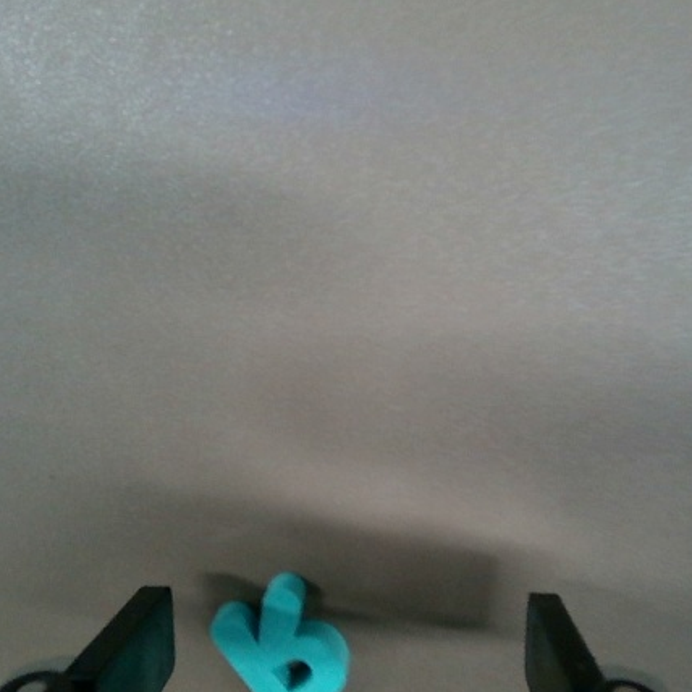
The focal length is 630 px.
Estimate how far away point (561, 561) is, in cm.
15.6
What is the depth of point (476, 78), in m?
0.130
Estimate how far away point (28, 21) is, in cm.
12.7
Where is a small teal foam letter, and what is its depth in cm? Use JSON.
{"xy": [280, 649], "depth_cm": 15.2}
